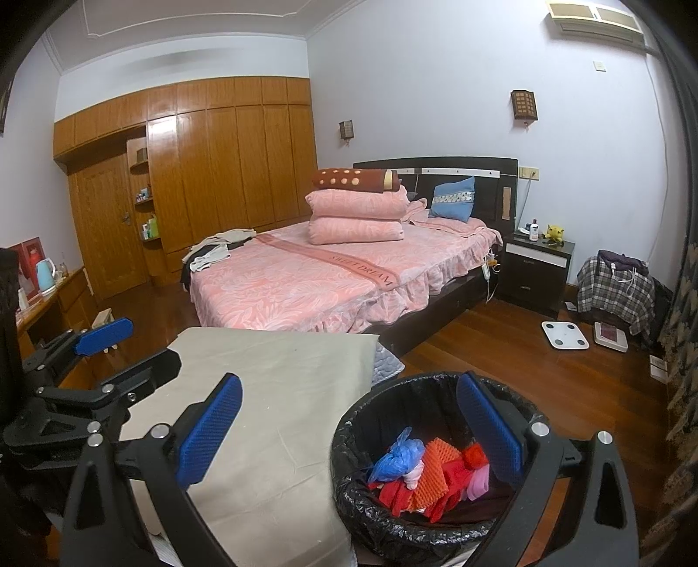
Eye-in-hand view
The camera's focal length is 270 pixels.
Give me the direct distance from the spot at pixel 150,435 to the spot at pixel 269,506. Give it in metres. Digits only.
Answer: 0.323
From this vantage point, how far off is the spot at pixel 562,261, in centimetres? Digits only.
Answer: 126.2
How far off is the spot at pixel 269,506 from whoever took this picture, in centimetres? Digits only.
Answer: 27.4
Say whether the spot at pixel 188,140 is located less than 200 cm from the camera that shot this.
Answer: nope
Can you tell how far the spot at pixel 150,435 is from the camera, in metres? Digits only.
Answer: 0.063
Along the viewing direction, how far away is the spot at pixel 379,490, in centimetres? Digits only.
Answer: 39.8
